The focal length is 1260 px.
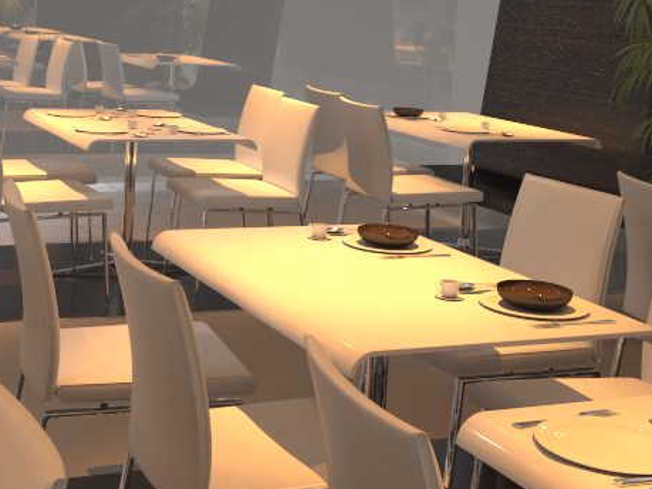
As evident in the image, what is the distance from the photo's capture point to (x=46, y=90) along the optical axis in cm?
797

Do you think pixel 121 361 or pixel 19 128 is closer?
pixel 121 361

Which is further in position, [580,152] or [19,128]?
[19,128]

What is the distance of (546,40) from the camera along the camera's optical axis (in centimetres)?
713

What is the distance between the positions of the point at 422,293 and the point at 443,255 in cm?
44

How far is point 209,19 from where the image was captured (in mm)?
8383

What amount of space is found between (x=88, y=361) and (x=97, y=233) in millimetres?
3815

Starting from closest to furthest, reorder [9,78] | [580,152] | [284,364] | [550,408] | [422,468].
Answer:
[422,468] < [550,408] < [284,364] < [580,152] < [9,78]

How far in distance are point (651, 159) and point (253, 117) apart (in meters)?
2.01

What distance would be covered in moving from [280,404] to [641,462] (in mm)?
1075

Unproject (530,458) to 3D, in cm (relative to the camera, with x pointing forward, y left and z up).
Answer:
(204, -31, -32)

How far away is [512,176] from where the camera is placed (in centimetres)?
722

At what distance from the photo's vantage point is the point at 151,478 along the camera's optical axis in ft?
8.45

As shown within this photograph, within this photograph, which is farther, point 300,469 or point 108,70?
point 108,70

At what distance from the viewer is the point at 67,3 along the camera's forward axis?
7.91m

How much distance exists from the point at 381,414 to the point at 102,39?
6.72 meters

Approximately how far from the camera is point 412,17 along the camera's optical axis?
9.10 m

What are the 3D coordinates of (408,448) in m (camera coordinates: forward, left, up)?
(1.66, -0.10, -0.25)

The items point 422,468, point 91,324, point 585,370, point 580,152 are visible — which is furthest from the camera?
point 580,152

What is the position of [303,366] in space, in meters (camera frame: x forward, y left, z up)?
(4.85, 0.09, -0.45)

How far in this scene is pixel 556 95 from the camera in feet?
23.0

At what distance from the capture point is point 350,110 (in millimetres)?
6159

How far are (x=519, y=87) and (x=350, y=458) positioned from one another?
5.68 meters
